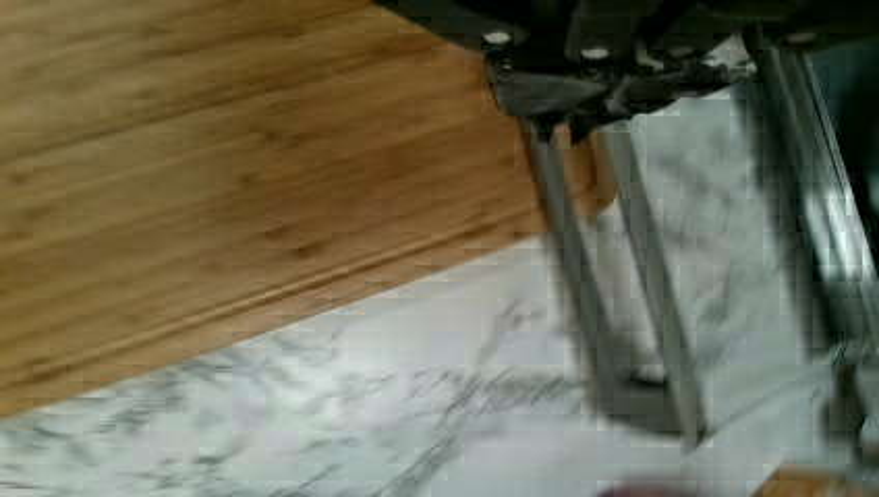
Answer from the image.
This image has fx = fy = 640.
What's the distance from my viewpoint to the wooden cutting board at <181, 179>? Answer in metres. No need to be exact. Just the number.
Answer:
0.37
